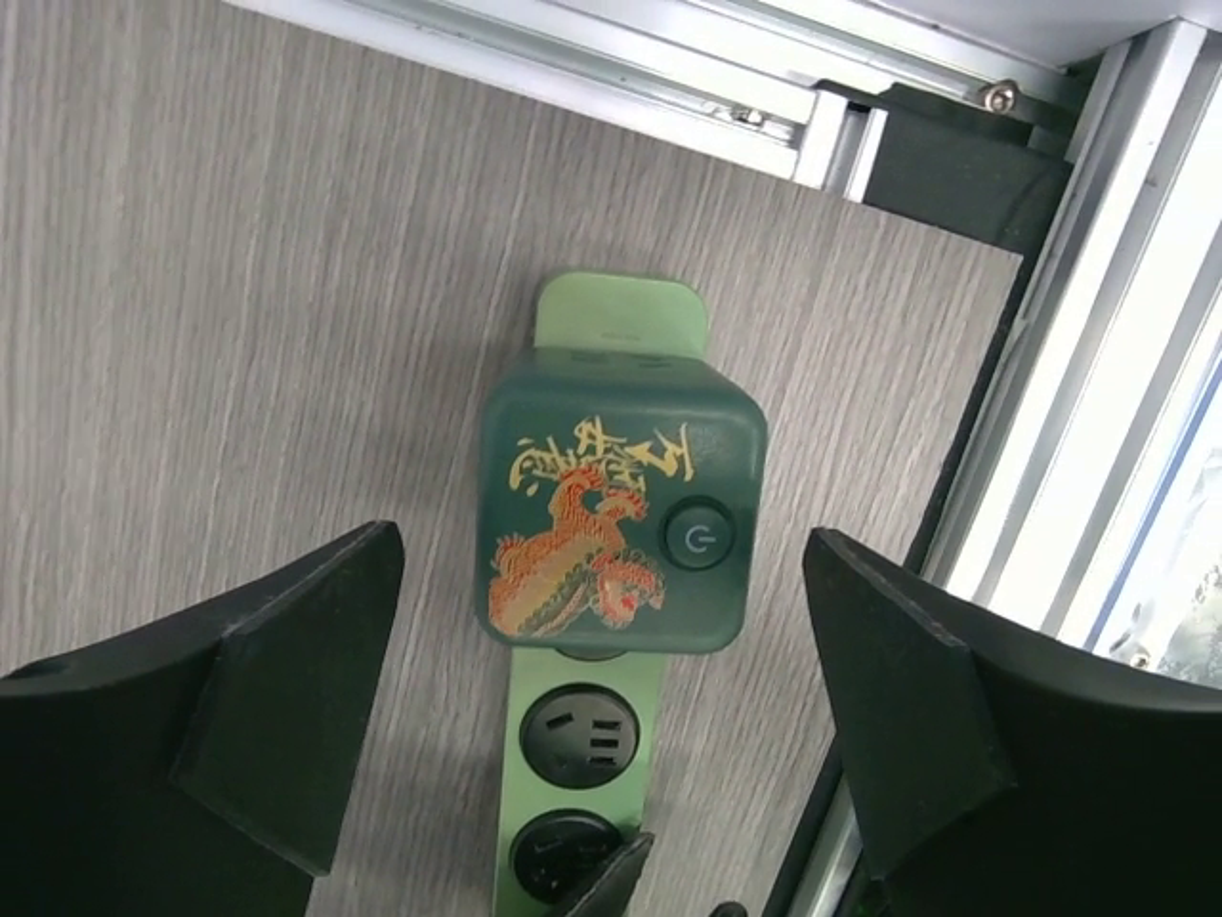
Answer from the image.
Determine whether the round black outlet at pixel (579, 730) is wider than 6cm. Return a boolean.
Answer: false
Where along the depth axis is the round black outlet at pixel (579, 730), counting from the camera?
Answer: 224mm
